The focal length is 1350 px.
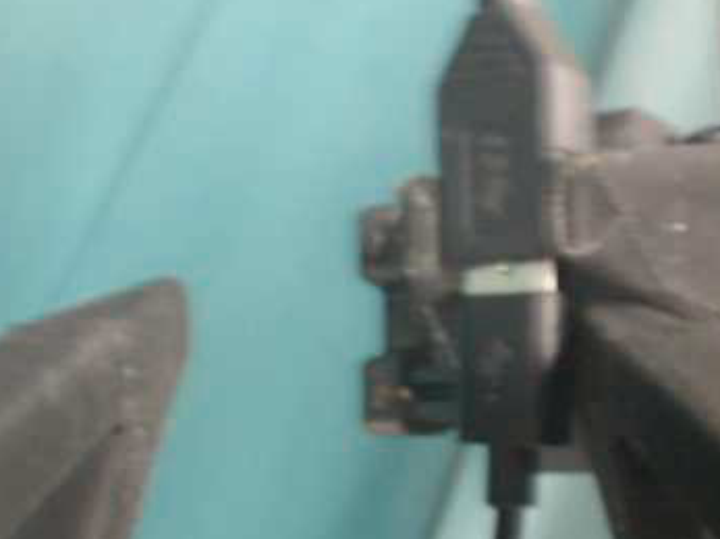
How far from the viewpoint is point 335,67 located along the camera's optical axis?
0.38m

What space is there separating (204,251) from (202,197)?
16 mm

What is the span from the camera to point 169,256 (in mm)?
349

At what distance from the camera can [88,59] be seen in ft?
0.99

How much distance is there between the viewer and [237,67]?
345 millimetres

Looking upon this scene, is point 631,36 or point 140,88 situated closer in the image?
point 140,88

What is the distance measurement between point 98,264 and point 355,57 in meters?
0.10

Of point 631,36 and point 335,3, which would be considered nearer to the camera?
point 335,3

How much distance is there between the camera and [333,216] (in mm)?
405

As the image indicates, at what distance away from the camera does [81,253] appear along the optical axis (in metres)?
0.32

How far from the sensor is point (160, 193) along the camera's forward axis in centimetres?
33.8

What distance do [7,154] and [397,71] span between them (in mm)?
147

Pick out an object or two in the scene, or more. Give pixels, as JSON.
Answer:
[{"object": "USB", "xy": [503, 131]}]

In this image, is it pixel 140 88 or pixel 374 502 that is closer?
pixel 140 88

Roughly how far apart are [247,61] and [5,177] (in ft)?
0.26

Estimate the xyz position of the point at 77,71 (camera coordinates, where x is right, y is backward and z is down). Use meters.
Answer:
(-0.062, -0.301, -0.044)

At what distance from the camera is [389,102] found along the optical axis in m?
0.41

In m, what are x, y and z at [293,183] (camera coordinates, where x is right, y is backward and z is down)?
(-0.019, -0.383, -0.024)
